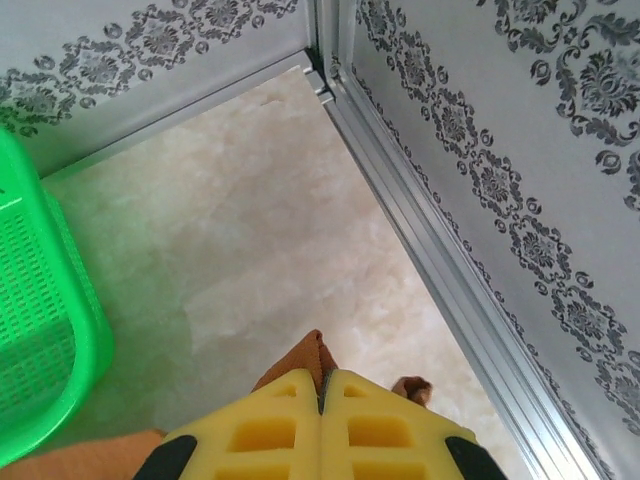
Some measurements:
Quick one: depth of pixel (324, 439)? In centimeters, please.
Roughly 6.3 centimeters
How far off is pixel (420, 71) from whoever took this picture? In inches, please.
Roughly 12.8 inches
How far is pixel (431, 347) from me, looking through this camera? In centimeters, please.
Roughly 35.5 centimeters
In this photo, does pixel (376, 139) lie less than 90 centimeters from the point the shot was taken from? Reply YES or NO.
YES
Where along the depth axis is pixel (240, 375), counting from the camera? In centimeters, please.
Roughly 35.4 centimeters
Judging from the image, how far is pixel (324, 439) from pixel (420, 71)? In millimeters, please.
Roughly 327 millimeters
